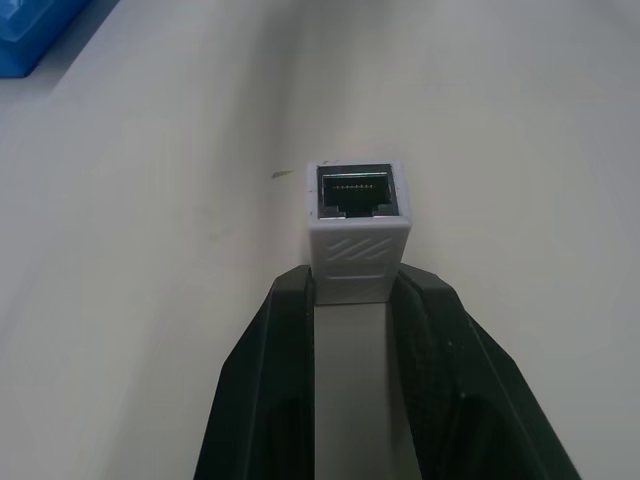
The spot at pixel (433,287) appears at a camera distance of 7.9 centimeters.
The z-distance from the camera to the spot at pixel (316,60) is 16.9 centimeters.
Relative to the camera, the spot at pixel (279,384) sits at a depth of 6.1 centimeters.
